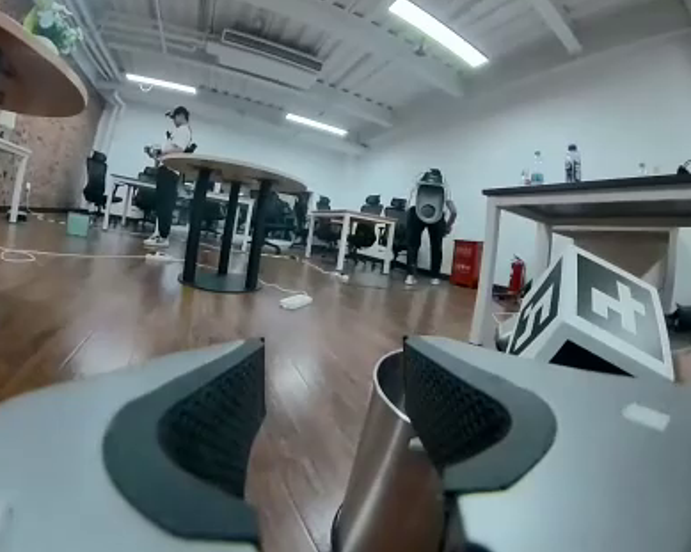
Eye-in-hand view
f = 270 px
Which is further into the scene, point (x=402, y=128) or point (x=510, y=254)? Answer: point (x=402, y=128)
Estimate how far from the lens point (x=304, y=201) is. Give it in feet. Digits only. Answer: 19
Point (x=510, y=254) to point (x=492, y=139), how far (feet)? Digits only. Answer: 5
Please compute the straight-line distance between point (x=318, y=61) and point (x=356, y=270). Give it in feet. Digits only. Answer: 10
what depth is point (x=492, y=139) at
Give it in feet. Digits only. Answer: 10
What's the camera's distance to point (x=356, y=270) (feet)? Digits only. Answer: 12
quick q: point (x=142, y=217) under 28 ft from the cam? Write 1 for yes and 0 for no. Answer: 1
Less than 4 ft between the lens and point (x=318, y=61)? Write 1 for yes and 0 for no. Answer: 0
